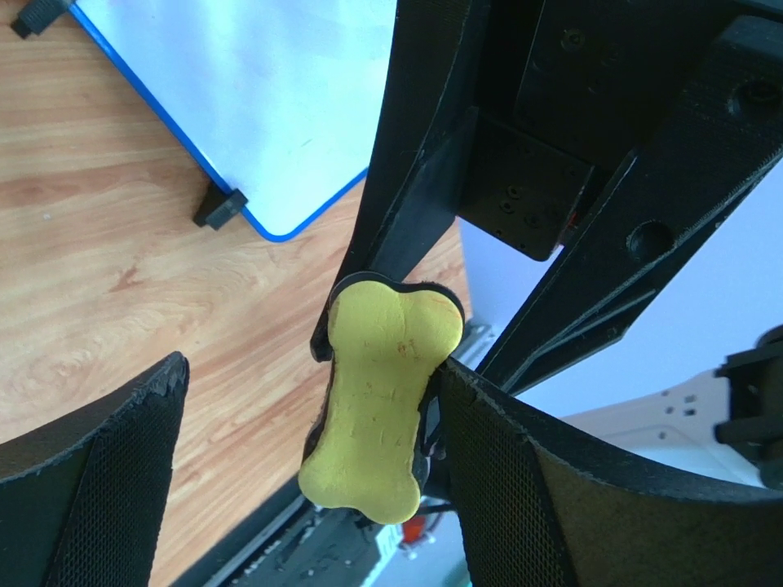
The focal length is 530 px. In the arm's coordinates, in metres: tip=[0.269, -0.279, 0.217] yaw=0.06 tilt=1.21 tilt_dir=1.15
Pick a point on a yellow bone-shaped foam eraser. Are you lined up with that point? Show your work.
Yellow bone-shaped foam eraser: at (381, 403)
Spot straight below the gripper: (313, 365)
Gap right in the image ≈ 0.012 m
Gap up in the image ≈ -0.011 m
Image right, in the arm's axes = (cos(yaw), sin(yaw)) = (cos(0.06), sin(0.06)) = (0.998, 0.060)
Image up, in the arm's axes = (-sin(yaw), cos(yaw)) = (-0.060, 0.998)
Move = gap right × image right + gap up × image up = 0.012 × (0.998, 0.060) + (-0.011) × (-0.060, 0.998) = (0.013, -0.010) m
Goal = tip + move = (0.269, -0.279) + (0.013, -0.010) = (0.282, -0.289) m
Distance to move = √(0.013² + (-0.010)²) = 0.016 m
Lined up (within 0.02 m)? 0.016 < 0.02, so yes
